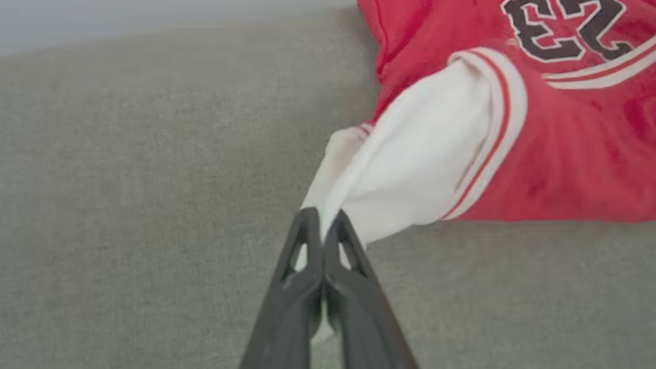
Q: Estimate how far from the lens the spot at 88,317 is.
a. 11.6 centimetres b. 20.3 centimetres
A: b. 20.3 centimetres
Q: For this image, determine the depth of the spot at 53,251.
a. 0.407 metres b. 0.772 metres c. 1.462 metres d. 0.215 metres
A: d. 0.215 metres
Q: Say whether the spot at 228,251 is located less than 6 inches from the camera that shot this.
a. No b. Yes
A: a. No
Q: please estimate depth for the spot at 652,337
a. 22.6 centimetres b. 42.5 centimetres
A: a. 22.6 centimetres
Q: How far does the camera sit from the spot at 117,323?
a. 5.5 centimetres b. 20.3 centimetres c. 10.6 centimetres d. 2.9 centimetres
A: b. 20.3 centimetres
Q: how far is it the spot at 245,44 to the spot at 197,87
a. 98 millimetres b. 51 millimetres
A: b. 51 millimetres
